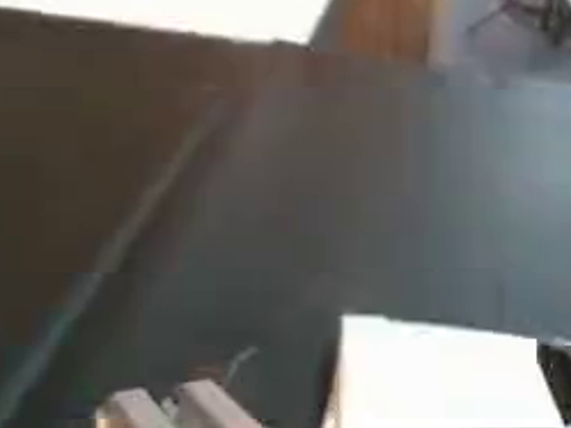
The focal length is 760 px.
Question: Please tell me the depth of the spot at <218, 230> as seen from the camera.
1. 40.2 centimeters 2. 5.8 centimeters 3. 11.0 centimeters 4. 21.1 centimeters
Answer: 1

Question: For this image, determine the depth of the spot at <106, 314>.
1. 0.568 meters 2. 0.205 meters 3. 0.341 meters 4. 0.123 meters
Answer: 3

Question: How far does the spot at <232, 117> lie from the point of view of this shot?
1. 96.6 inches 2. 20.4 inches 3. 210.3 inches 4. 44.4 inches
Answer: 2

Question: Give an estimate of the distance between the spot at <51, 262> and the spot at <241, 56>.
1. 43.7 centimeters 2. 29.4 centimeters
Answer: 2

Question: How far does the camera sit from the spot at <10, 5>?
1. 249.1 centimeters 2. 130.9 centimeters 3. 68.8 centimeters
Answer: 3

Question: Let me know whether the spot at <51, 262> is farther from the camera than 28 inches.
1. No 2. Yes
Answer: 1

